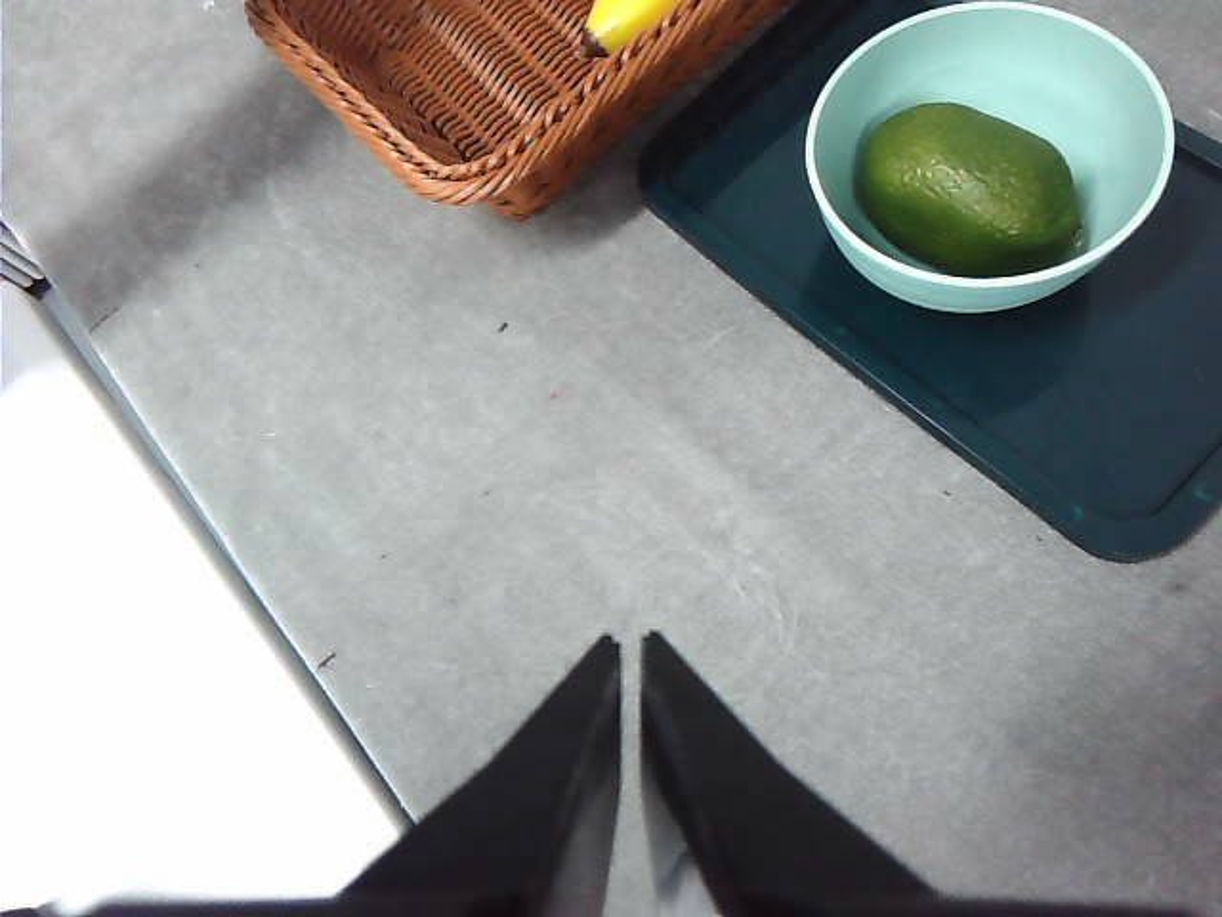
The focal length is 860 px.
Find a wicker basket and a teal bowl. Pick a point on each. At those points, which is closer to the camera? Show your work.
Wicker basket: at (478, 96), depth ≈ 42.4 cm
Teal bowl: at (1125, 180), depth ≈ 30.4 cm
Compare the depths: 30.4 < 42.4
Closer: teal bowl
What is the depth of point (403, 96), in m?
0.432
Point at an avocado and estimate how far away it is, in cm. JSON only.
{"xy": [967, 190], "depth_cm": 30.3}
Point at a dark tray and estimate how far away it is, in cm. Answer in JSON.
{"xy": [1070, 421], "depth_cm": 31.5}
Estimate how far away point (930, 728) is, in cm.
29.3
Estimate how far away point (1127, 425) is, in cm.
31.1
